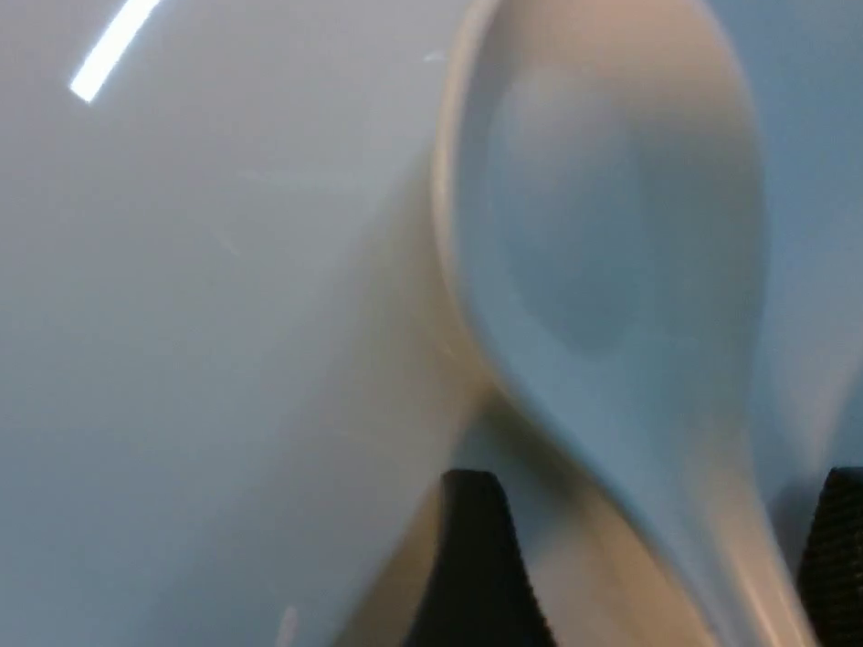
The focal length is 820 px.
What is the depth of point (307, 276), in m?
0.11
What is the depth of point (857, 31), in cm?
11.4
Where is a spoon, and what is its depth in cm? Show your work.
Location: (599, 196)
Edge pixels: (472, 337), (761, 304)
Apparent size = sqrt((761 - 472)^2 + (337 - 304)^2) = 291 px
True size ≈ 4.3 cm
Distance = focal length * true size / apparent size = 820 * 4.3 / 291 = 12.1 cm
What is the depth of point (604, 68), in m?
0.12
